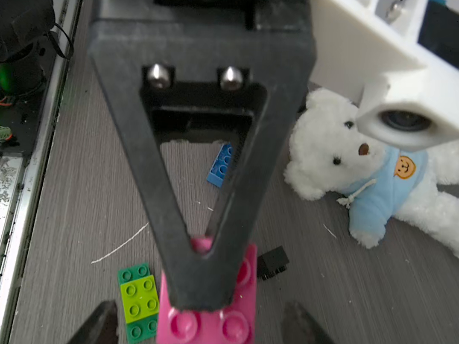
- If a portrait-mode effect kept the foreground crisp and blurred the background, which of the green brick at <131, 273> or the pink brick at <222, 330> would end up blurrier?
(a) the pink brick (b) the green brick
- b
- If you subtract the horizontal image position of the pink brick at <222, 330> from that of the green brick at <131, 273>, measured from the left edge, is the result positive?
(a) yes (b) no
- b
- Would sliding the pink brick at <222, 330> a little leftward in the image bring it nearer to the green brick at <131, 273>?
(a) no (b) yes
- b
